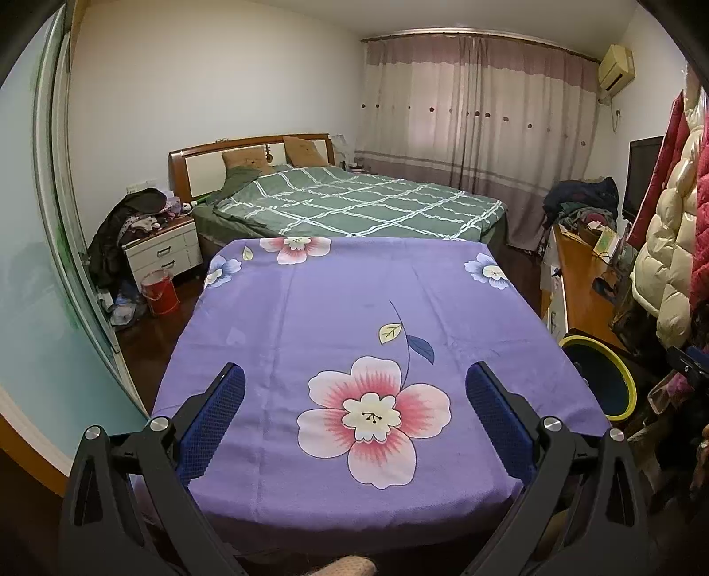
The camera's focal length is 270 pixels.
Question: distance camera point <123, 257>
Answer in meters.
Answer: 1.343 meters

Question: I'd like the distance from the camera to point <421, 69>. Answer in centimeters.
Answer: 240.8 centimeters

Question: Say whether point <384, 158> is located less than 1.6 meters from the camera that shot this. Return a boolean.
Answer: false

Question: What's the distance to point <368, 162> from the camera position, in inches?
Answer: 132.6 inches

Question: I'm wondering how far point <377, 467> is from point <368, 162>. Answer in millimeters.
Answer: 3676 millimeters

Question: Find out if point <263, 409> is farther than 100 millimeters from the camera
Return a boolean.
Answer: true

